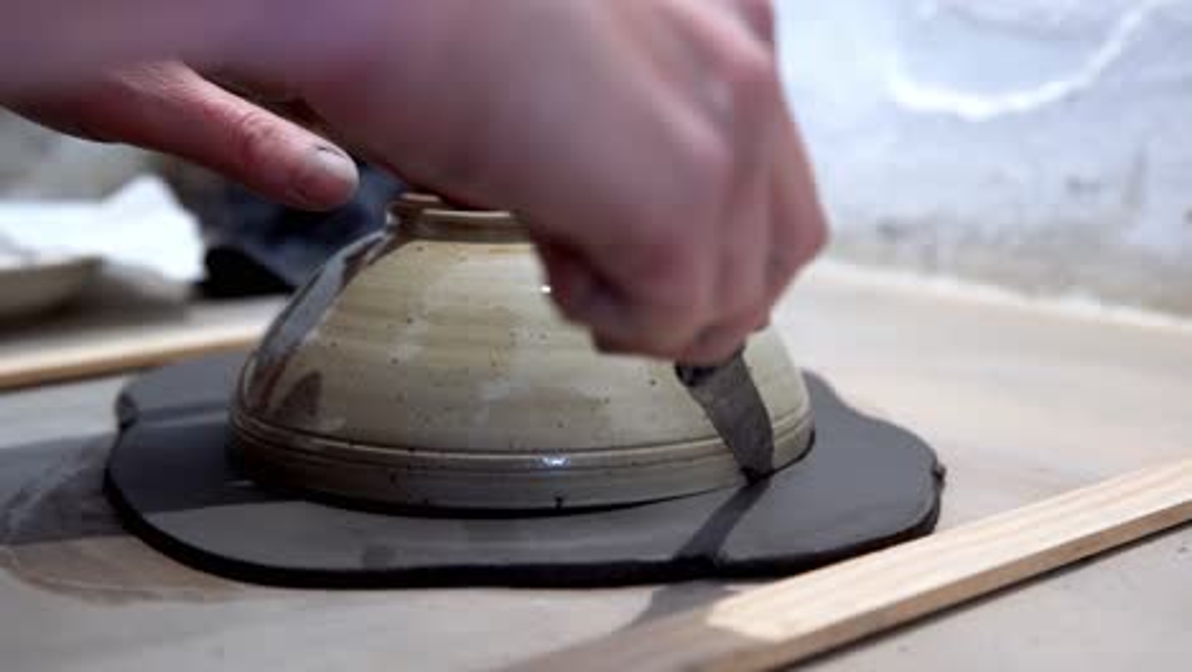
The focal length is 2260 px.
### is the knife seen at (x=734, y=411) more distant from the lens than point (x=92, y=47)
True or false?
True.

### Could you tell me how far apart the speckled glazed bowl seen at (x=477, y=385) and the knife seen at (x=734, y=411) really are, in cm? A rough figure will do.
The real-world distance between the speckled glazed bowl seen at (x=477, y=385) and the knife seen at (x=734, y=411) is approximately 7 cm.

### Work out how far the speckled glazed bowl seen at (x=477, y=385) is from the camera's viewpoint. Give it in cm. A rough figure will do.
Measured from the camera, the speckled glazed bowl seen at (x=477, y=385) is 62 cm away.

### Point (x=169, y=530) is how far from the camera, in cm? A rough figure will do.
The depth of point (x=169, y=530) is 59 cm.

